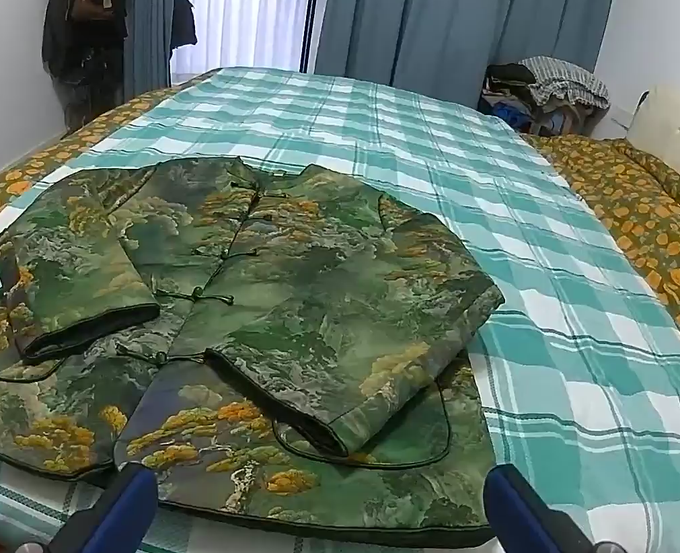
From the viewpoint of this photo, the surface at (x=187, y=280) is 394mm away.
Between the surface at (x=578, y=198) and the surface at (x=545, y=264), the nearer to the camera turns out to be the surface at (x=545, y=264).
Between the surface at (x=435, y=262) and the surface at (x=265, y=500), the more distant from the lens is the surface at (x=435, y=262).
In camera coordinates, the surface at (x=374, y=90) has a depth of 1528mm.
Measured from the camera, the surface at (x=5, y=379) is 231mm away.
